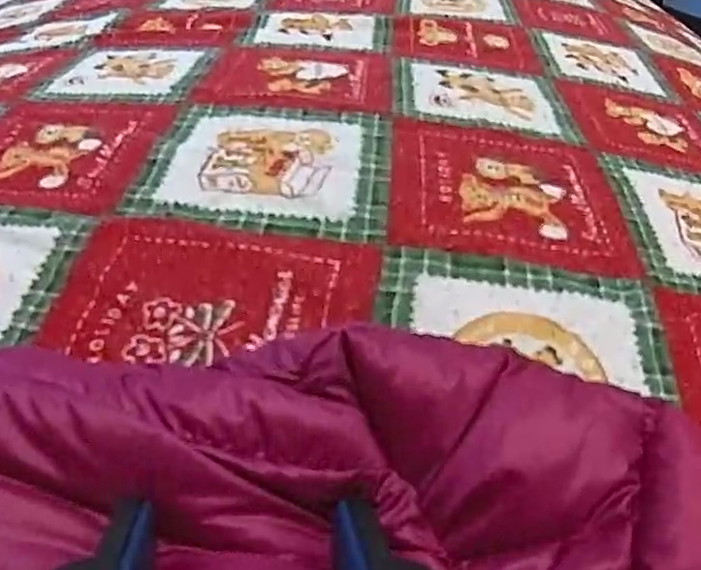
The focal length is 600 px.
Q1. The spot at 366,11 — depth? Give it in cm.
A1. about 41.2 cm

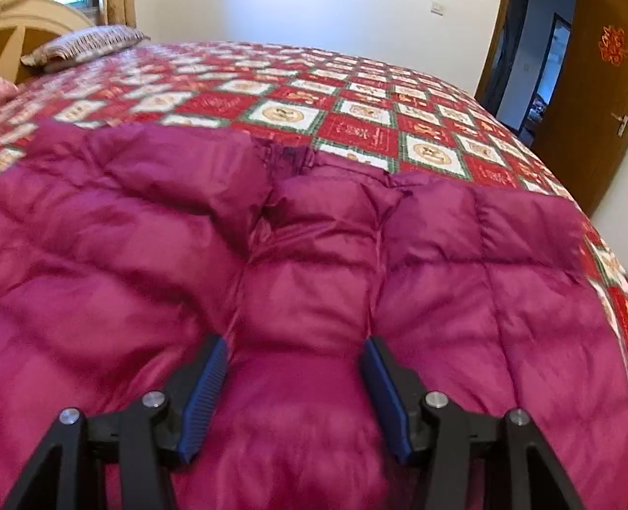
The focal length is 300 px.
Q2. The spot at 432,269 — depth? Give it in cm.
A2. about 13.2 cm

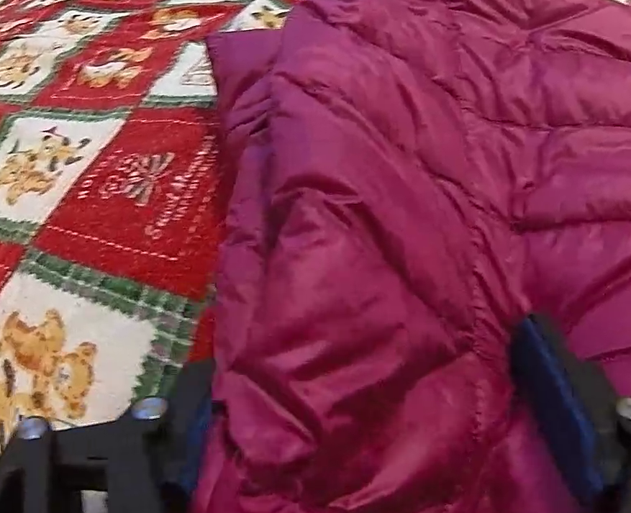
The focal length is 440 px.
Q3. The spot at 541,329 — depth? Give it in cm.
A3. about 9.3 cm

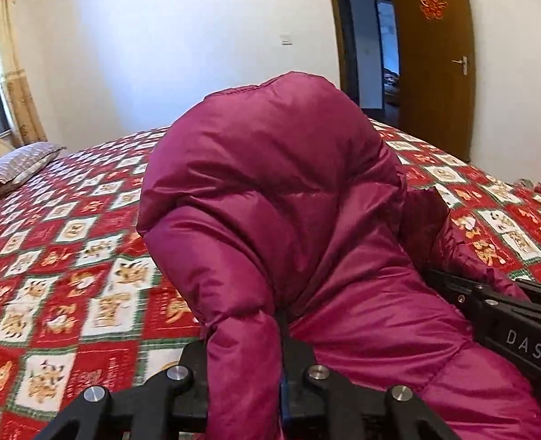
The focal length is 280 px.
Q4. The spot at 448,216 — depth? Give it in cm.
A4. about 15.7 cm

